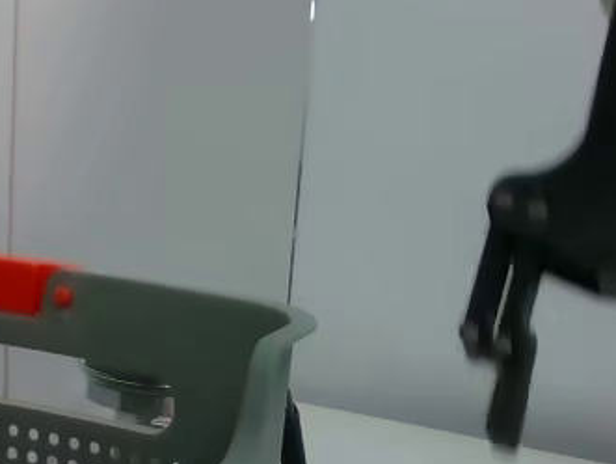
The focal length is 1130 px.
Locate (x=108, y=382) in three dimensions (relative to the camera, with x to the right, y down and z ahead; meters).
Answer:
(-0.109, 0.082, 0.611)

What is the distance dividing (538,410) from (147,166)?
405 mm

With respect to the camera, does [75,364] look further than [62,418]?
Yes

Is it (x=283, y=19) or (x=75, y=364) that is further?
(x=283, y=19)

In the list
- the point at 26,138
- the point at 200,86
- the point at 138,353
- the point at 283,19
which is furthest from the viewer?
the point at 283,19

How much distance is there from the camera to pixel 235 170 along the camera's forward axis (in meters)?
0.898

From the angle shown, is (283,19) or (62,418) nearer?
(62,418)

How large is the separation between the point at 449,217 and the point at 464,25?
0.157 m

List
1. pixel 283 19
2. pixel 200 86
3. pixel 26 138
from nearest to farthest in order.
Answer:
pixel 26 138 → pixel 200 86 → pixel 283 19

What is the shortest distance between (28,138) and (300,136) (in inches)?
14.74

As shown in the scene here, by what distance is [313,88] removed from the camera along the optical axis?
0.984 meters

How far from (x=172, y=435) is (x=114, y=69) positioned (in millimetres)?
335

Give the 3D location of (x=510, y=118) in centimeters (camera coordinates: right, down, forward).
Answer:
(16.5, -9.2, 94.0)

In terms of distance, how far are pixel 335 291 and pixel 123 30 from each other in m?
0.355

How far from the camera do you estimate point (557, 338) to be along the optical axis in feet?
3.110

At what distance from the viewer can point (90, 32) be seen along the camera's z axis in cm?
70.0

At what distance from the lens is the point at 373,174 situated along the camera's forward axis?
38.51 inches

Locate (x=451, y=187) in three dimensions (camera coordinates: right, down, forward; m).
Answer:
(0.120, -0.037, 0.960)

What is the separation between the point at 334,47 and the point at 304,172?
0.109m

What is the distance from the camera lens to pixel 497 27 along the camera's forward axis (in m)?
0.934

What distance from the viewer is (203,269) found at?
2.855 ft

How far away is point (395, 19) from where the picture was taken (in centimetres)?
95.5

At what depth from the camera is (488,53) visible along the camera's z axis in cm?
93.8
